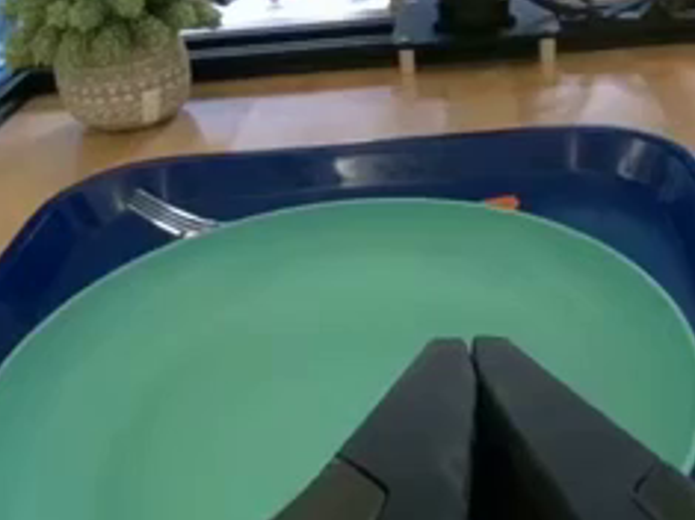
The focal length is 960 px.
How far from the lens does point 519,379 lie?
0.305ft

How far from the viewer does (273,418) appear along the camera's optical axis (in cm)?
35.5

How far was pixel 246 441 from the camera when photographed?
1.139 ft

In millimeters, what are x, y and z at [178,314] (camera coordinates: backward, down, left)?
(-418, 23, 72)

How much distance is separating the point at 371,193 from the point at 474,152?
0.064 m

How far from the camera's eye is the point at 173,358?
398 mm

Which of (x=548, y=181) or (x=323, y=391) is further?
(x=548, y=181)

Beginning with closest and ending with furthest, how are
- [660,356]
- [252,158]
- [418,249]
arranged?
[660,356] < [418,249] < [252,158]

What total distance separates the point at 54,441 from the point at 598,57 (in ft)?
1.661

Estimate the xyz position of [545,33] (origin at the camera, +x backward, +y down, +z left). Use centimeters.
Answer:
(-71.3, -17.2, -15.0)

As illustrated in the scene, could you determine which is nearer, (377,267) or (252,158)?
(377,267)

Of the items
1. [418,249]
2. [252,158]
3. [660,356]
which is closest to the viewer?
[660,356]

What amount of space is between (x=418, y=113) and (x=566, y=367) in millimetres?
323

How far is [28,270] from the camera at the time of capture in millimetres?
472

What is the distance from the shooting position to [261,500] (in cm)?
32.2

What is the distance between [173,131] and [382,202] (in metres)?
0.259

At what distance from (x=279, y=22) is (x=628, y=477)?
2.540 feet

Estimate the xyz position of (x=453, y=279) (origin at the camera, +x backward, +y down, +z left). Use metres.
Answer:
(-0.422, 0.008, -0.047)

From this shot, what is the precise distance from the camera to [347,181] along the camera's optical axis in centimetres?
55.0

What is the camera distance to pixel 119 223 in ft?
1.750

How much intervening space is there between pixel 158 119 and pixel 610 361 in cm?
41.3

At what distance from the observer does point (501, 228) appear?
0.443 meters
